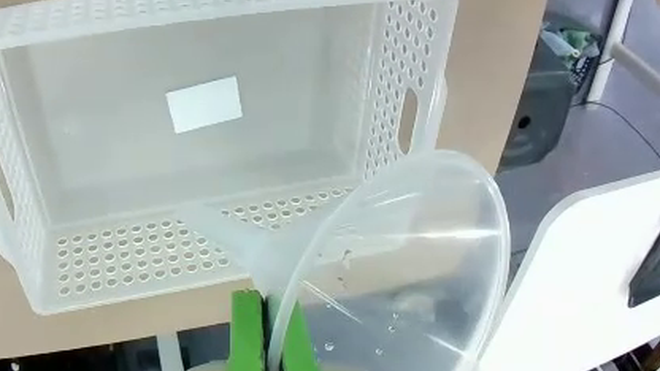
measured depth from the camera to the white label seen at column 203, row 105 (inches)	15.9
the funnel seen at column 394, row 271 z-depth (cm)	17.6
